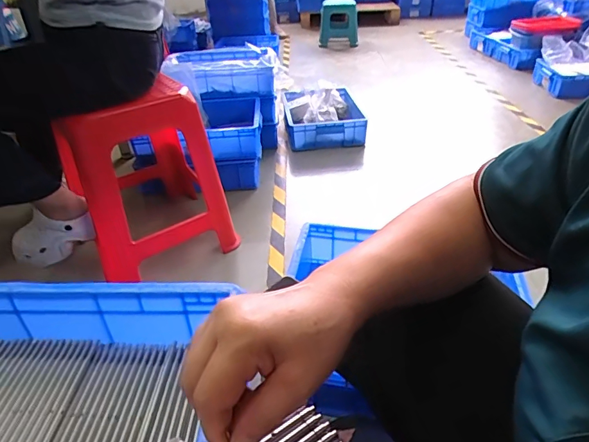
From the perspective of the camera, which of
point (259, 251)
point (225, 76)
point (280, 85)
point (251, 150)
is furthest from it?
point (280, 85)

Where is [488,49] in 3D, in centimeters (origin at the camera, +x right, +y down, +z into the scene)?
(113.1, -100.2, 244.1)

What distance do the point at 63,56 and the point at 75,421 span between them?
636 millimetres

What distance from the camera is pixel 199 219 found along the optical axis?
102.9cm

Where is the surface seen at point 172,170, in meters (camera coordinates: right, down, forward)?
(-0.362, -0.149, 1.241)

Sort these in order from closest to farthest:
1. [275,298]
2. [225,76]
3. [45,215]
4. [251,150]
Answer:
1. [275,298]
2. [45,215]
3. [251,150]
4. [225,76]

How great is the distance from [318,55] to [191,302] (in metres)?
2.537

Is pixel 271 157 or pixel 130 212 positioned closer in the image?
pixel 130 212

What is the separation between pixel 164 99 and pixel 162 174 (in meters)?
0.383

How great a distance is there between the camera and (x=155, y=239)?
0.974 m

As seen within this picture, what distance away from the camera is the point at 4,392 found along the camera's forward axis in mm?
420

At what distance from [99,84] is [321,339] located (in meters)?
0.772

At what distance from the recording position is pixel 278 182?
1.447 metres

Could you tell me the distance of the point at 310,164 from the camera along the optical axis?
5.014ft

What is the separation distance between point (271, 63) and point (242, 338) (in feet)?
4.688

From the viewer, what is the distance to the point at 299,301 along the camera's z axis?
0.264 metres

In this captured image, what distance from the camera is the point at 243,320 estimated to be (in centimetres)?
24.2

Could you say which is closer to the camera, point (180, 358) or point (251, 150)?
point (180, 358)

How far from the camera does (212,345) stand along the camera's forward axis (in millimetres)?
245

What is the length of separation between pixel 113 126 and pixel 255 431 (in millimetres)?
746

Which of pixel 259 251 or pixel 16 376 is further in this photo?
pixel 259 251

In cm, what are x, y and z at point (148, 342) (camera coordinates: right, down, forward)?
(-16.6, 13.8, 47.6)

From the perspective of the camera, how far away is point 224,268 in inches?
44.06
